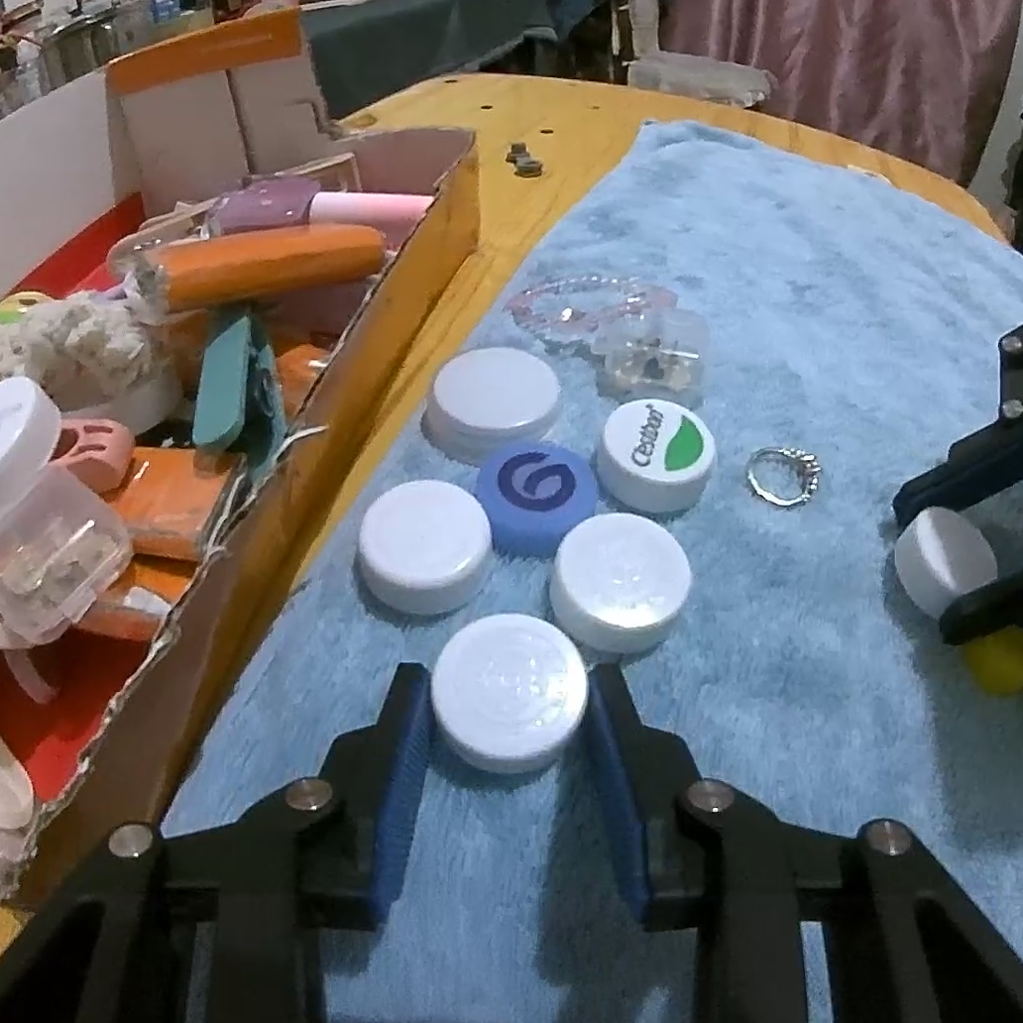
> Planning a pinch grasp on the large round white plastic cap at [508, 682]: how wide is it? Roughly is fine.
3 centimeters
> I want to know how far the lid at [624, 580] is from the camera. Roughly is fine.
13 centimeters
